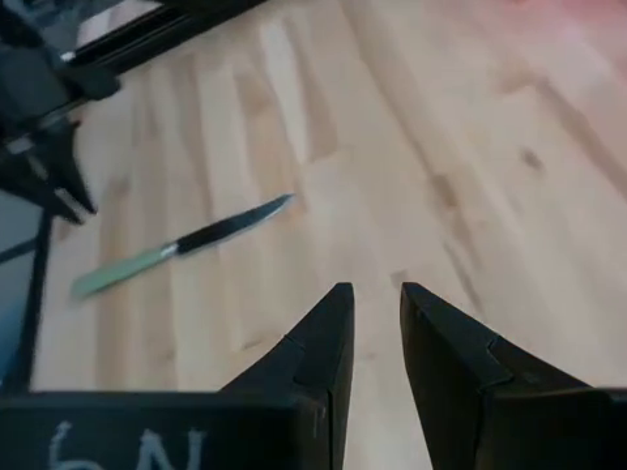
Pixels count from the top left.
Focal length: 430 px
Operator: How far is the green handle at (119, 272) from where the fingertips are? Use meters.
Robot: 0.350 meters
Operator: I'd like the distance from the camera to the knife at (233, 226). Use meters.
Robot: 0.371 meters
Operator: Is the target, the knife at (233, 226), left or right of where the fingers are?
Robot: Left
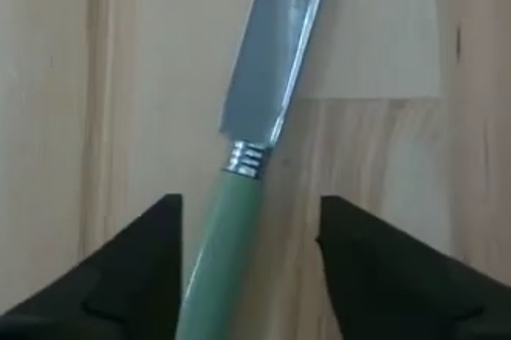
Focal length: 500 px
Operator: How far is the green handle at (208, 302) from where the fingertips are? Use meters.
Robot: 0.035 meters
